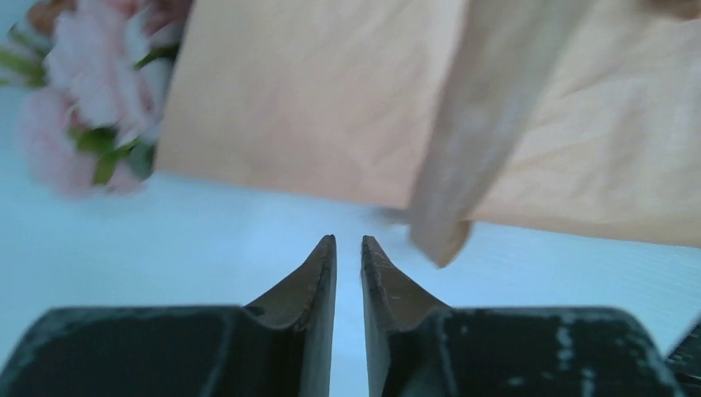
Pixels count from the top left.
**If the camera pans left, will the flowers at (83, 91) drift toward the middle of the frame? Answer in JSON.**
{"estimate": "yes"}

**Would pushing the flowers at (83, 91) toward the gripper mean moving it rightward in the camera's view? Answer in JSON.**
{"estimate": "yes"}

